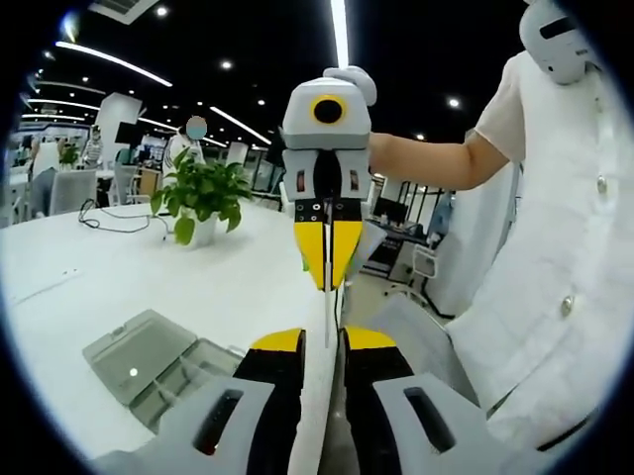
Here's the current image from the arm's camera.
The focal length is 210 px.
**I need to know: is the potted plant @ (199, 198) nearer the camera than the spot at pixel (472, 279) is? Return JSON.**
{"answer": true}

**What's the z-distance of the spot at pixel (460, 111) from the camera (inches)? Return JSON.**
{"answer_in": 92.2}

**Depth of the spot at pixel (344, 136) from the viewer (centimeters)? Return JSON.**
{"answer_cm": 16.8}

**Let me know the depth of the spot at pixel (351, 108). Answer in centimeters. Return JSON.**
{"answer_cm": 14.7}

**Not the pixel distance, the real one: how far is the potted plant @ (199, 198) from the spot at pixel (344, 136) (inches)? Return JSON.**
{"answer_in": 21.7}

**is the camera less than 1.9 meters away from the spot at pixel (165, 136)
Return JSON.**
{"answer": false}

